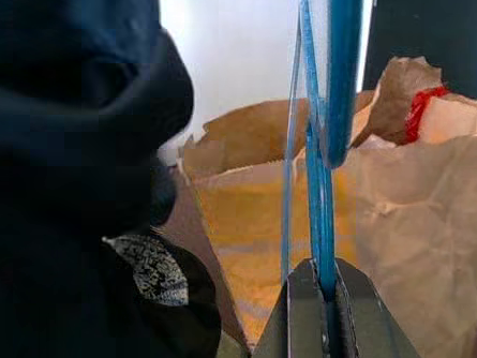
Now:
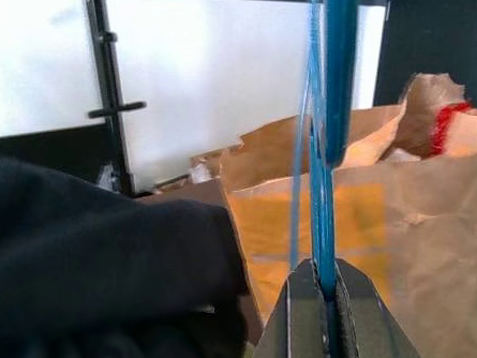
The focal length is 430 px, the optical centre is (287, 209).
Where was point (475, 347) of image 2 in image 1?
[449, 338]
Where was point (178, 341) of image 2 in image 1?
[148, 335]
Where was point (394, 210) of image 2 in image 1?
[362, 200]
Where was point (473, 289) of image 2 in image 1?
[445, 280]
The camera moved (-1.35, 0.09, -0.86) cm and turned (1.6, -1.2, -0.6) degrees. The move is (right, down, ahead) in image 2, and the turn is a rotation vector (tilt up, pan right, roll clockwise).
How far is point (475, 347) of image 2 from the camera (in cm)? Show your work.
Same point in image 1: (449, 338)
Lens distortion: small
Without the rotation = (449, 338) rotated by (-1.6, 1.2, 0.6) degrees = (459, 354)
Shift in x = 459 - 475 = -16 px
Pixels from centre = 459 - 287 = 172 px
Depth = (focal length * move right - pixels from centre * move ahead) / shift = (430 * (-1.35) - 172 * (-0.86)) / (-16) = (-580.5 - (-147.92)) / (-16) = -432.58 / (-16) = 27.0 cm
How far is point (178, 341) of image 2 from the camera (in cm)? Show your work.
Same point in image 1: (148, 335)
Lens distortion: small
Without the rotation = (148, 335) rotated by (-1.6, 1.2, 0.6) degrees = (155, 346)
Shift in x = 155 - 178 = -23 px
Pixels from centre = 155 - 287 = -132 px
Depth = (focal length * move right - pixels from centre * move ahead) / shift = (430 * (-1.35) - (-132) * (-0.86)) / (-23) = (-580.5 - 113.52) / (-23) = -694.02 / (-23) = 30.2 cm
